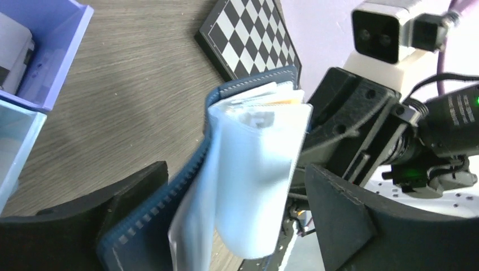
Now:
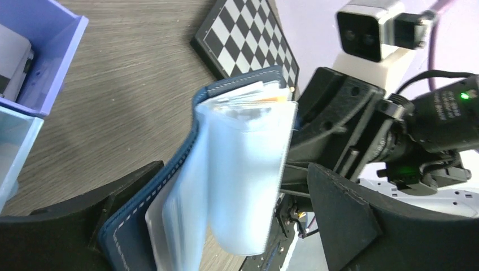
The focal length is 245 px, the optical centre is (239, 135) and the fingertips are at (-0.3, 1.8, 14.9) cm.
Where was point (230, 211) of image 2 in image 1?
[240, 215]
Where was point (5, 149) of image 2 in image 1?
[4, 144]
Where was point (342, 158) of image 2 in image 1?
[353, 163]
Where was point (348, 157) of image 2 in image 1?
[359, 162]
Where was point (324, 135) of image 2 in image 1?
[337, 138]
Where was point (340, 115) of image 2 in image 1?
[354, 118]
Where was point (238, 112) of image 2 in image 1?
[251, 114]
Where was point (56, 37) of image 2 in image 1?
[58, 27]
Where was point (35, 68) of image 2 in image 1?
[36, 59]
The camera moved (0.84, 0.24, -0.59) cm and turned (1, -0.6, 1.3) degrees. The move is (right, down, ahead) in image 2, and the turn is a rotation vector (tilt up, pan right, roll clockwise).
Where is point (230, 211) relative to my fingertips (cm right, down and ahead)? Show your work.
Same point in image 1: (240, 215)
Lens distortion: small
Without the rotation = (240, 215) rotated by (-1, 0.6, -1.3) degrees = (244, 220)
Parallax in x = 244 - 230 = 14 px
Pixels from centre = 244 - 239 = 5 px
Depth = (focal length × move right - pixels from centre × move ahead) / parallax = (245 × 0.84 - 5 × (-0.59)) / 14 = (205.8 - (-2.95)) / 14 = 208.75 / 14 = 14.9 cm
Right of the camera = (x - centre x) × depth / focal length = (230 - 239) × 14.9 / 245 = -0.5 cm
Down from the camera = (y - centre y) × depth / focal length = (211 - 135) × 14.9 / 245 = 4.6 cm
From the fingertips = (right, down, depth) - fingertips = (-0.5, 4.6, 14.9) - (-0.3, 1.8, 14.9) = (-0.2, 2.8, 0.0) cm
Would the fingertips close on that exact spot? maybe
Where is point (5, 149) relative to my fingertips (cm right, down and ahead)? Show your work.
Same point in image 1: (4, 144)
Lens distortion: small
Without the rotation = (4, 144) rotated by (-1, 0.6, -1.3) degrees = (9, 153)
Parallax in x = 9 - 5 = 4 px, too small to triangulate
Depth ≈ 13.7 cm
Right of the camera ≈ -13.3 cm
Down from the camera ≈ 0.8 cm
From the fingertips = (right, down, depth) - fingertips = (-13.3, 0.8, 13.7) - (-0.3, 1.8, 14.9) = (-13.0, -1.0, -1.2) cm
Would the fingertips close on that exact spot? no
